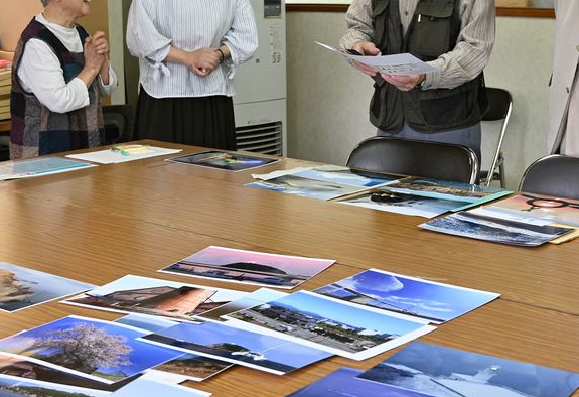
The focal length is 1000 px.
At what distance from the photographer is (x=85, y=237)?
2.33m

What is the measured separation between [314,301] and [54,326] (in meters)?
0.45

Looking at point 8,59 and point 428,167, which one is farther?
point 8,59

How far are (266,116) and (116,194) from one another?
11.7 ft

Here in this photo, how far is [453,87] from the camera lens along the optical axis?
3485 mm

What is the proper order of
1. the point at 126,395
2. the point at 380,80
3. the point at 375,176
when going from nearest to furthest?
the point at 126,395, the point at 375,176, the point at 380,80

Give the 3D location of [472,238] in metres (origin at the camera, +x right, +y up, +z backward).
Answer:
(0.41, -0.09, -2.25)

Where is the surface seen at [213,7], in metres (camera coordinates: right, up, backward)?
(-0.32, 0.80, -4.17)

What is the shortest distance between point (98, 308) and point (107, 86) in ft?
6.78

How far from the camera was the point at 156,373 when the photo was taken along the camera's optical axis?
151 centimetres

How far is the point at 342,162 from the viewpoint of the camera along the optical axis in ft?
22.0

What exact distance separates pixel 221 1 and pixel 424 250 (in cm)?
230

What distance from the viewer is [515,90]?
5.67m

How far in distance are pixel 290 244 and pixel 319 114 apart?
15.1 ft

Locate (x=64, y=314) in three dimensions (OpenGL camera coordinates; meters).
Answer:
(-0.39, -0.20, -1.79)

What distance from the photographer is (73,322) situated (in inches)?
68.4

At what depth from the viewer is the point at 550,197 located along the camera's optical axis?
266 cm

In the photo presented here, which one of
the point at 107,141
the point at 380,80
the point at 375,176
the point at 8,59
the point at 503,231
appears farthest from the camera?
the point at 8,59

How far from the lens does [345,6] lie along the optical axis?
642cm

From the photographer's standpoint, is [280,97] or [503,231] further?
[280,97]

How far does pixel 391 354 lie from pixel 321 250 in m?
0.63

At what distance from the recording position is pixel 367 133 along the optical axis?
6455mm

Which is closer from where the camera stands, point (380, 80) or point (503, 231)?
point (503, 231)
